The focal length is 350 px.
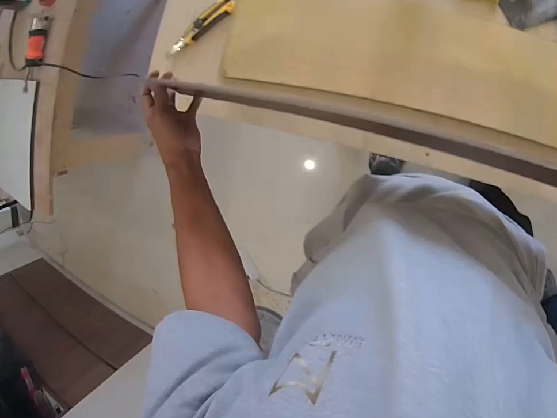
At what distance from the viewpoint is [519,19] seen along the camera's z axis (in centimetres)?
40.4

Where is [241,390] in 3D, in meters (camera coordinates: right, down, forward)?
(-0.033, 0.129, 0.232)

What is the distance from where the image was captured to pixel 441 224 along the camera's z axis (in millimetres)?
345

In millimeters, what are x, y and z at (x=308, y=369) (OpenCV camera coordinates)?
(17, 115, 235)

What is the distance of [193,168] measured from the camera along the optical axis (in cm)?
51.9

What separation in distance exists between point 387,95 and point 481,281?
1.080 feet

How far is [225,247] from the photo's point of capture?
0.458m

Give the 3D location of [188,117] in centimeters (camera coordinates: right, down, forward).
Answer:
(-15.9, -15.0, 57.3)

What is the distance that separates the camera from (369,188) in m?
0.495

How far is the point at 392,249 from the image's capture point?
28.1 centimetres

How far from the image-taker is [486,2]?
42.4cm

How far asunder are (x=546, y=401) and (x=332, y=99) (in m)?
0.500

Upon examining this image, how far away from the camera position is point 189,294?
16.76 inches

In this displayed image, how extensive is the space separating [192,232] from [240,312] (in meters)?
0.120

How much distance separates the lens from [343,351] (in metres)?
0.243
